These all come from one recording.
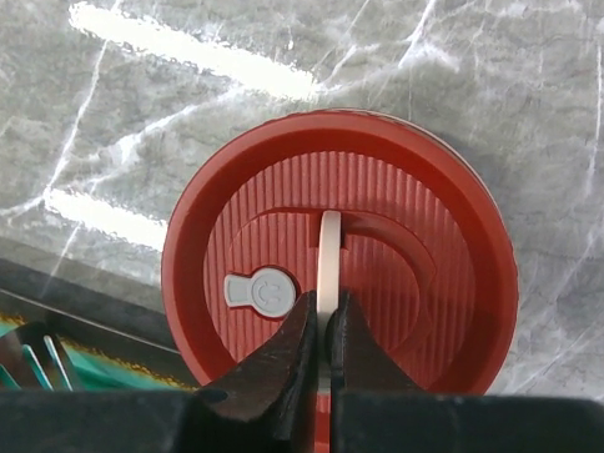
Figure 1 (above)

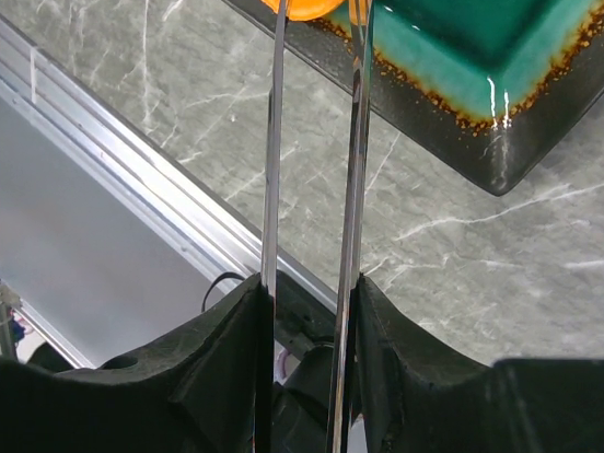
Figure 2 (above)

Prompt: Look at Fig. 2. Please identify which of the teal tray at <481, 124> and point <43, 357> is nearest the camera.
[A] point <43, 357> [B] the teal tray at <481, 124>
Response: B

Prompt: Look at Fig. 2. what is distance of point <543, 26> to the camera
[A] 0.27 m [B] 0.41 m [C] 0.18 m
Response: C

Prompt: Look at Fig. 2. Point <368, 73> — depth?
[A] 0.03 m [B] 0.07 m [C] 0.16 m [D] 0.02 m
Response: C

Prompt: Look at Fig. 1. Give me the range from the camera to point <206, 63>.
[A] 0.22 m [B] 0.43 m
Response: A

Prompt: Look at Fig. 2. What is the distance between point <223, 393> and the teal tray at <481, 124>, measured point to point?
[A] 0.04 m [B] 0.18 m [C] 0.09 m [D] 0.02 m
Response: B

